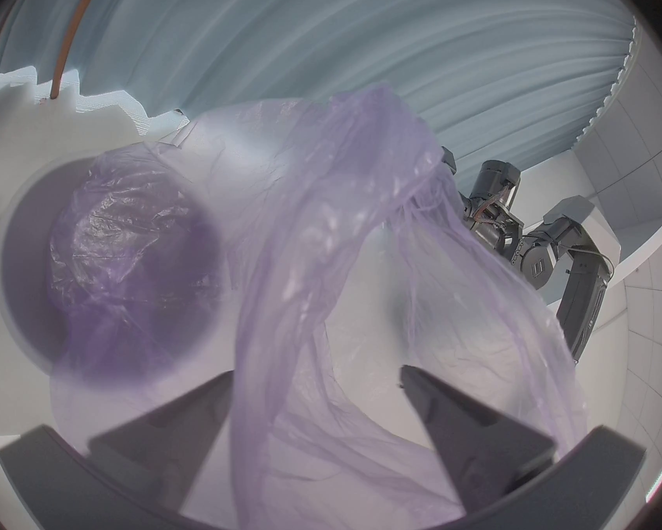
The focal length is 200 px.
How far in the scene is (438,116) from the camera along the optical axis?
0.757 metres

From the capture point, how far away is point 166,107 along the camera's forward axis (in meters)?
0.368

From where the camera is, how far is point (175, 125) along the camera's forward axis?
442 mm

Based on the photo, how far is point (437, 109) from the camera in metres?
0.718

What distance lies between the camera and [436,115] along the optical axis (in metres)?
0.752

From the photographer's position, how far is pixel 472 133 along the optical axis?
35.96 inches

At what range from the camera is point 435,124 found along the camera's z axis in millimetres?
808

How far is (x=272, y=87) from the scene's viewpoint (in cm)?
50.2
